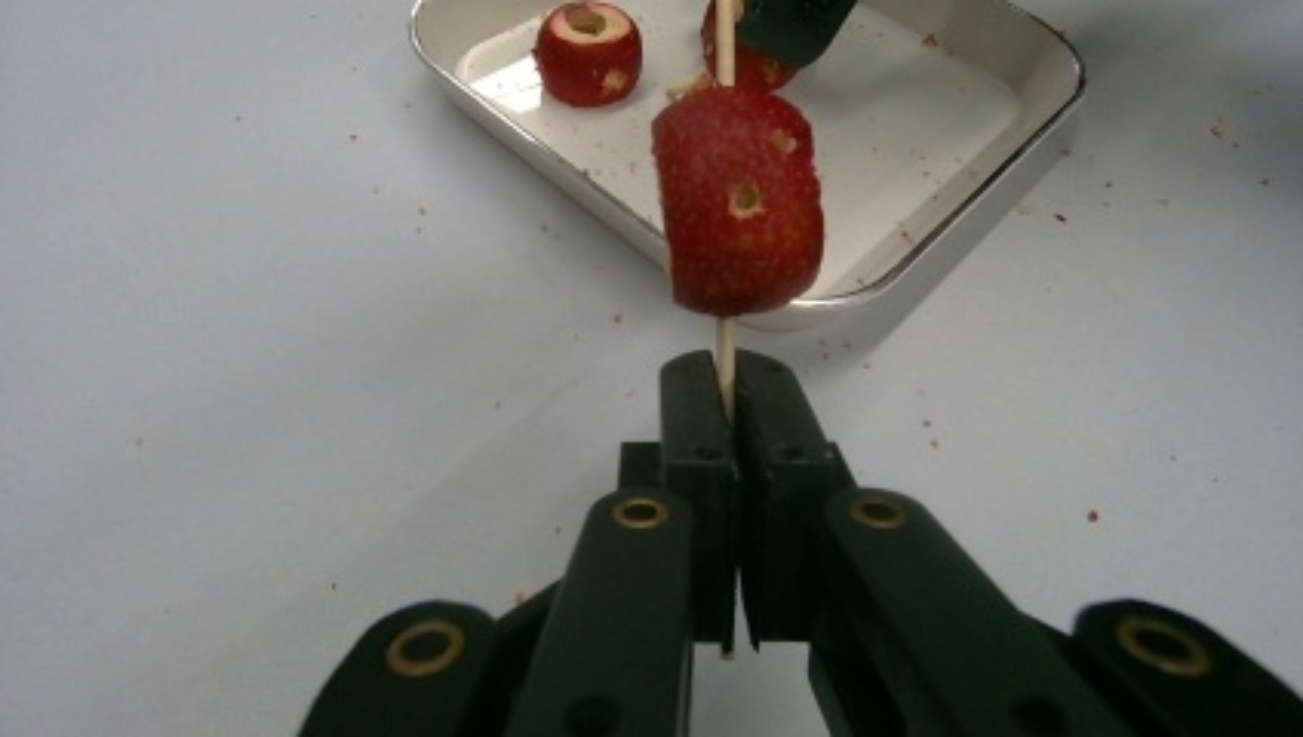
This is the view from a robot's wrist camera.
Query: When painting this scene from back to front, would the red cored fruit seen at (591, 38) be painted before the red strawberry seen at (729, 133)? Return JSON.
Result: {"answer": "yes"}
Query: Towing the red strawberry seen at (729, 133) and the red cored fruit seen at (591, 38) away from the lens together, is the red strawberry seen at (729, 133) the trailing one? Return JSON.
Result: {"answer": "yes"}
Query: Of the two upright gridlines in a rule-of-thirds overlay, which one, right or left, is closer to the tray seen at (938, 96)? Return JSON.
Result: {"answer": "right"}
